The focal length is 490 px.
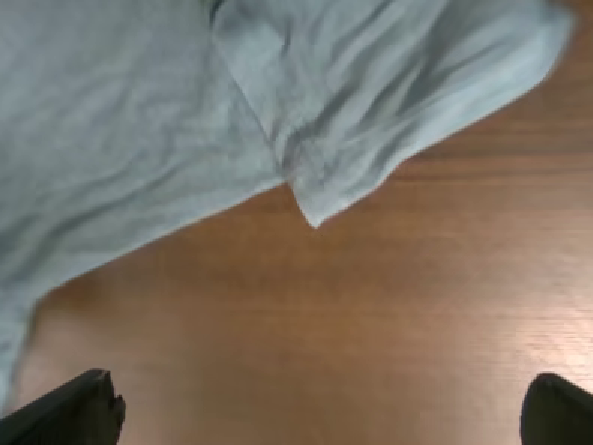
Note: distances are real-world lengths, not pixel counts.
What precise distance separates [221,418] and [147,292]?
88 millimetres

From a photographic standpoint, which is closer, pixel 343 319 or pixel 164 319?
pixel 343 319

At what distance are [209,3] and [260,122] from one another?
5.7 cm

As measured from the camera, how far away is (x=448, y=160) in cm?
22.1

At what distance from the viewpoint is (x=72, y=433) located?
81mm

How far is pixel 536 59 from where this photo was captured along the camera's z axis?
7.01 inches

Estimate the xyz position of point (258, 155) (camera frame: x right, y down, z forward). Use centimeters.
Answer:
(-1.8, -3.2, 23.7)

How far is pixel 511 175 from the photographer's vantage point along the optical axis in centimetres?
21.7

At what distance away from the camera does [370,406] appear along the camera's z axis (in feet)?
0.885

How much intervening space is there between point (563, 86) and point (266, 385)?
0.214 m

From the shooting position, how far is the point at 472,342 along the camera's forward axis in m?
0.246

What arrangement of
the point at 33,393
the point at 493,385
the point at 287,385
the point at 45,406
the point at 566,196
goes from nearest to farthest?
the point at 45,406 → the point at 566,196 → the point at 493,385 → the point at 287,385 → the point at 33,393

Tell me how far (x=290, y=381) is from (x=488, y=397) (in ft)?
0.353

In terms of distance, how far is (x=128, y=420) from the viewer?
0.306 metres

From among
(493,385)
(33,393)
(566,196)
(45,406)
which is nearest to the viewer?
(45,406)

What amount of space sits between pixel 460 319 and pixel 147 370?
180mm

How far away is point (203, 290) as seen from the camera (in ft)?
0.874

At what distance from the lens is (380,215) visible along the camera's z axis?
23.5 cm

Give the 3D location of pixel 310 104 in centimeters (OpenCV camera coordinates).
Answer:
(0.6, -5.4, 22.5)

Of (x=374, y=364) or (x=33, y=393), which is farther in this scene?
(x=33, y=393)

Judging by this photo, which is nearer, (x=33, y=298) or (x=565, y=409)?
(x=565, y=409)

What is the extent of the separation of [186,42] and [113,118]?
54 mm

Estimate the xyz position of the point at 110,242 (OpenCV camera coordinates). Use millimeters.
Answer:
(-100, 11, 268)
